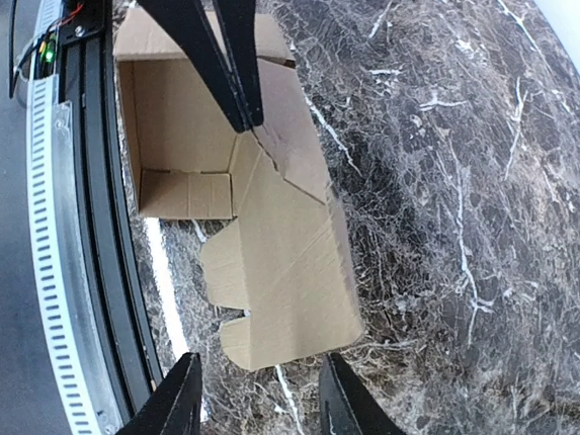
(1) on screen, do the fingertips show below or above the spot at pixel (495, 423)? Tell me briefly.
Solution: In the photo, the fingertips are above the spot at pixel (495, 423).
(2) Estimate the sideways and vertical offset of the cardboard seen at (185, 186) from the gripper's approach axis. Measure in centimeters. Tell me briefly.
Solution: Move the gripper 7.3 centimeters left and 4.8 centimeters down.
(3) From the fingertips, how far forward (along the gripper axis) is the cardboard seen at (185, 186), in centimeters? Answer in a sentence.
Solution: The remaining forward travel before the fingers are even with the cardboard seen at (185, 186) is 23.5 centimeters.
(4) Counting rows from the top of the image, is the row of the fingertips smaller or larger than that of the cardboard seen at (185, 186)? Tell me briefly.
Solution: The row number is larger for the fingertips.
